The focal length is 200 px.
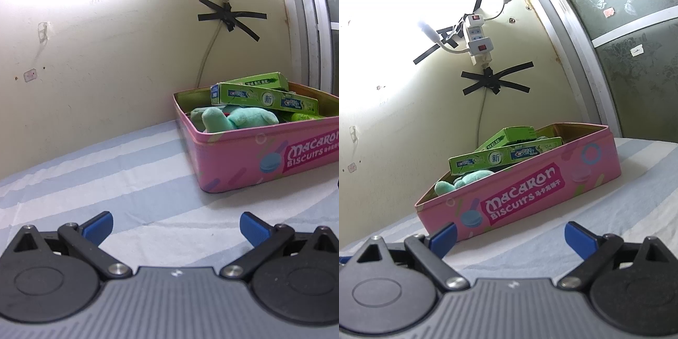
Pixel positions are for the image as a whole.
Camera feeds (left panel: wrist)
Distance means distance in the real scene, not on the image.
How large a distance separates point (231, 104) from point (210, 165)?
4.34 inches

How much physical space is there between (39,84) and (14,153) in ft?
0.595

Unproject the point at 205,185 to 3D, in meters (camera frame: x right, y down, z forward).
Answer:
(0.039, 0.018, 0.209)

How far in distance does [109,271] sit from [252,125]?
0.727ft

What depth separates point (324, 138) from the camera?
179 millimetres

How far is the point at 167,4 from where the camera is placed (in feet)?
1.053

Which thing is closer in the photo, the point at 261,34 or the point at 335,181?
the point at 335,181

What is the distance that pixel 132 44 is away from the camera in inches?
13.82

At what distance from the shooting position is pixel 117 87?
390 millimetres

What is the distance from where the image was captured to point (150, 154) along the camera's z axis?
1.041 feet

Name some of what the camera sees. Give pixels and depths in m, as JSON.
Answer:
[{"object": "beige wall", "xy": [89, 78], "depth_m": 0.361}, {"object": "mint green plush toy", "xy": [235, 117], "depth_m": 0.227}]

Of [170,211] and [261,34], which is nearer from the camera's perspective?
[170,211]

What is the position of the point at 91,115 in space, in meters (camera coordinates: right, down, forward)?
(-0.175, -0.121, 0.400)

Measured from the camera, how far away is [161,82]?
1.355ft

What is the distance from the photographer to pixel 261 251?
69 millimetres

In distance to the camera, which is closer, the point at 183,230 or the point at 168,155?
the point at 183,230

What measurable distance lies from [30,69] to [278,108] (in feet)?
1.602

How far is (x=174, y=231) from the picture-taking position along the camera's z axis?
0.580 feet
